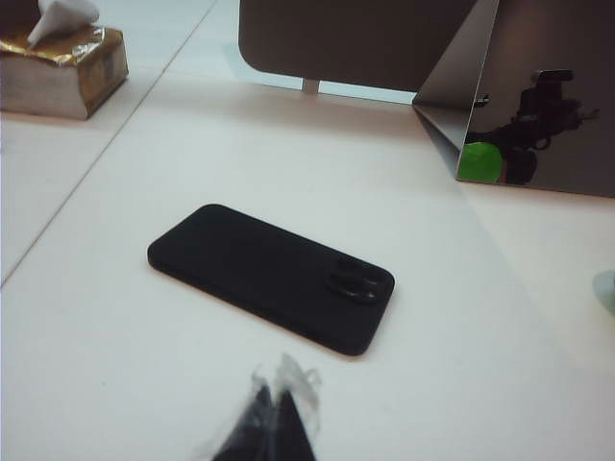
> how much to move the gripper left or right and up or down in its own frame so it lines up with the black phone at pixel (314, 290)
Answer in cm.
right 0.7 / down 9.4
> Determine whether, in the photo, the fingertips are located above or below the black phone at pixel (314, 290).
below
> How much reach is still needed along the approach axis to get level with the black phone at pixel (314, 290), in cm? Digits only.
16.8
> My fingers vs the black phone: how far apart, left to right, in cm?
right 0.7
